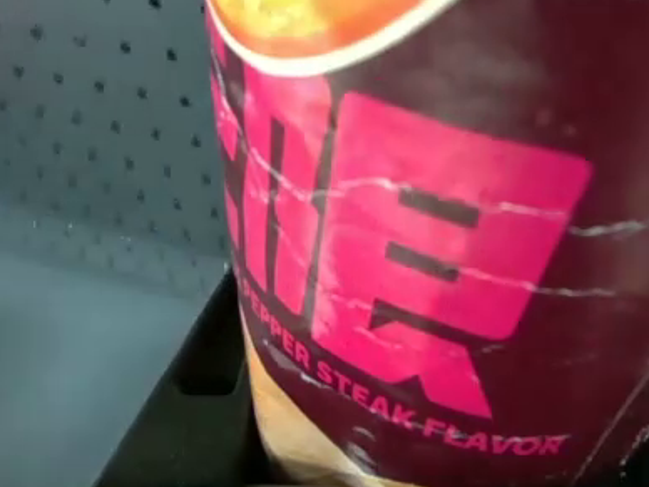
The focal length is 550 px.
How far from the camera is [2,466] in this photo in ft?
1.20

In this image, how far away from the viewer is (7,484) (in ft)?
1.16

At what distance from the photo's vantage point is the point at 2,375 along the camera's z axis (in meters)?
0.41

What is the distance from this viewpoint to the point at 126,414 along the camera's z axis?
1.233ft

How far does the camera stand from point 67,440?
36.9 centimetres

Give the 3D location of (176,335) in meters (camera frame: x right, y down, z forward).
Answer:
(-0.108, 0.068, 0.418)

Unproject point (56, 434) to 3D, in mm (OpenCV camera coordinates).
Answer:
(-174, 125, 374)

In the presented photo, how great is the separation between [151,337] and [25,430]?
96 millimetres

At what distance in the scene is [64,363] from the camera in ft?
1.36

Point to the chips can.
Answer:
(521, 233)

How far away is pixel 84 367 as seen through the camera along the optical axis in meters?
0.41

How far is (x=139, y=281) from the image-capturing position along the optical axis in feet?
1.51
